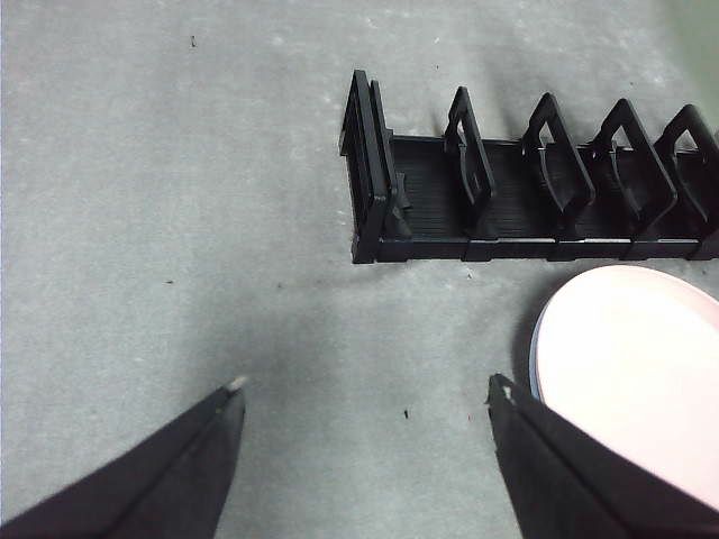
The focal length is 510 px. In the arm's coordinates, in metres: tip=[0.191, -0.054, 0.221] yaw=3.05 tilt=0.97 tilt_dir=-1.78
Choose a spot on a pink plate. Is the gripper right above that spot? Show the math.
Pink plate: pixel (627, 343)
Going straight down, the gripper lands at: (308, 523)
Offset right in the picture ≈ 0.231 m
Offset up in the picture ≈ 0.128 m
Picture right, in the arm's axes = (cos(yaw), sin(yaw)) = (cos(3.05), sin(3.05)) = (-0.996, 0.091)
Picture up, in the arm's axes = (-sin(yaw), cos(yaw)) = (-0.091, -0.996)
Move = offset right × picture right + offset up × picture up = 0.231 × (-0.996, 0.091) + 0.128 × (-0.091, -0.996) = (-0.242, -0.106) m
New position = tip + move = (0.191, -0.054) + (-0.242, -0.106) = (-0.051, -0.160) m
Distance to move = √((-0.242)² + (-0.106)²) = 0.264 m
Lined up (within 0.02 m)? 0.264 ≥ 0.02, so no
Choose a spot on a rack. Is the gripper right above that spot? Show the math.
Rack: pixel (463, 195)
Going straight down, the gripper lands at: (308, 523)
Offset right in the picture ≈ 0.108 m
Offset up in the picture ≈ 0.238 m
Picture right, in the arm's axes = (cos(yaw), sin(yaw)) = (cos(3.05), sin(3.05)) = (-0.996, 0.091)
Picture up, in the arm's axes = (-sin(yaw), cos(yaw)) = (-0.091, -0.996)
Move = offset right × picture right + offset up × picture up = 0.108 × (-0.996, 0.091) + 0.238 × (-0.091, -0.996) = (-0.129, -0.227) m
New position = tip + move = (0.191, -0.054) + (-0.129, -0.227) = (0.062, -0.281) m
Distance to move = √((-0.129)² + (-0.227)²) = 0.261 m
Lined up (within 0.02 m)? 0.261 ≥ 0.02, so no
